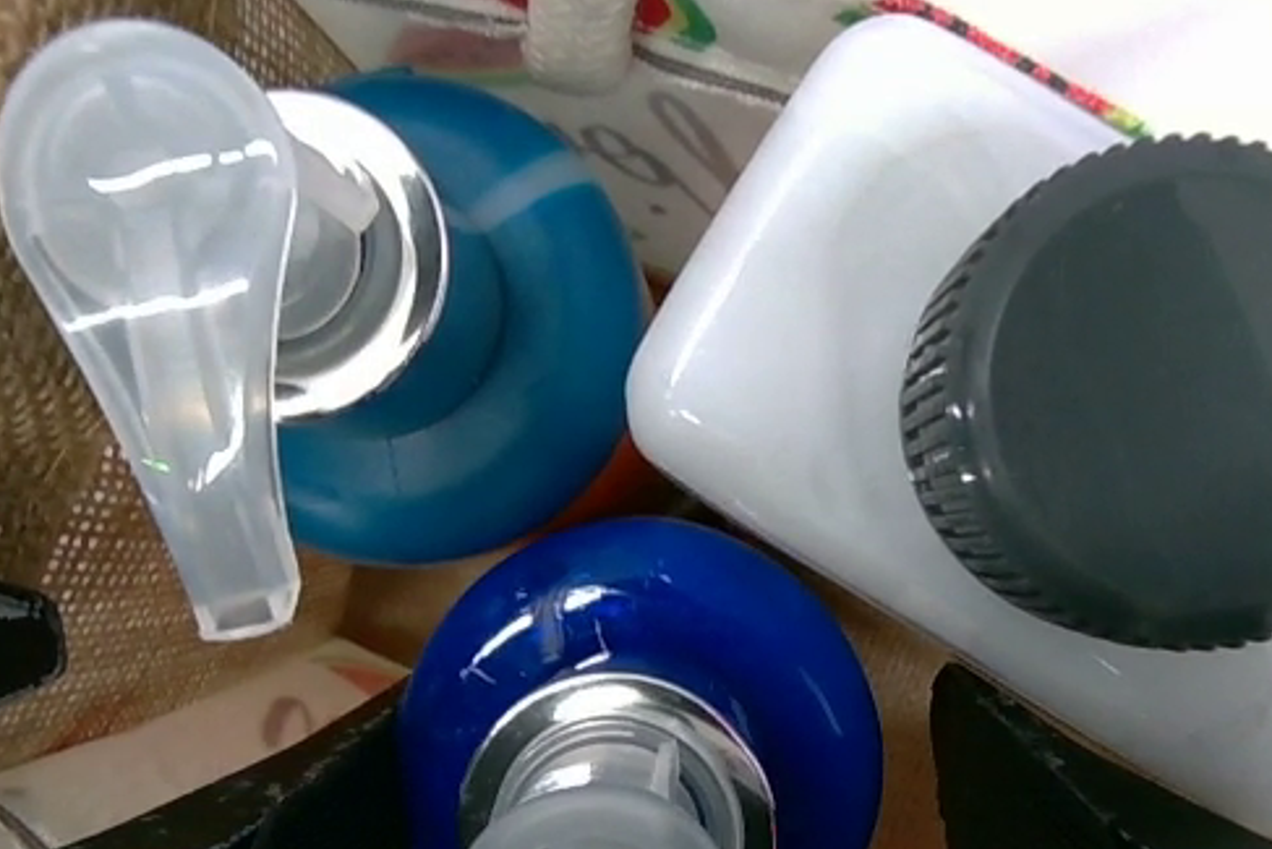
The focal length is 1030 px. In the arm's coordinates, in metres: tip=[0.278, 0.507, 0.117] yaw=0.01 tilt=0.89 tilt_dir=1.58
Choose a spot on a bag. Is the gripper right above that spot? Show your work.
Bag: pixel (63, 508)
Where the gripper would land: (689, 680)
Gap right in the picture ≈ -0.076 m
Gap up in the picture ≈ 0.023 m
Picture right, in the arm's axes = (cos(yaw), sin(yaw)) = (cos(0.01), sin(0.01)) = (1.000, 0.010)
Picture up, in the arm's axes = (-sin(yaw), cos(yaw)) = (-0.010, 1.000)
Move = gap right × picture right + gap up × picture up = -0.076 × (1.000, 0.010) + 0.023 × (-0.010, 1.000) = (-0.076, 0.022) m
New position = tip + move = (0.278, 0.507) + (-0.076, 0.022) = (0.202, 0.529) m
Distance to move = √((-0.076)² + 0.022²) = 0.079 m
Lined up (within 0.02 m)? 0.079 ≥ 0.02, so no
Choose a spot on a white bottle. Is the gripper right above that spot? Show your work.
White bottle: pixel (821, 351)
Where the gripper would land: (689, 680)
Gap right in the picture ≈ 0.012 m
Gap up in the picture ≈ 0.035 m
Picture right, in the arm's axes = (cos(yaw), sin(yaw)) = (cos(0.01), sin(0.01)) = (1.000, 0.010)
Picture up, in the arm's axes = (-sin(yaw), cos(yaw)) = (-0.010, 1.000)
Move = gap right × picture right + gap up × picture up = 0.012 × (1.000, 0.010) + 0.035 × (-0.010, 1.000) = (0.012, 0.035) m
New position = tip + move = (0.278, 0.507) + (0.012, 0.035) = (0.290, 0.542) m
Distance to move = √(0.012² + 0.035²) = 0.037 m
Lined up (within 0.02 m)? 0.037 ≥ 0.02, so no
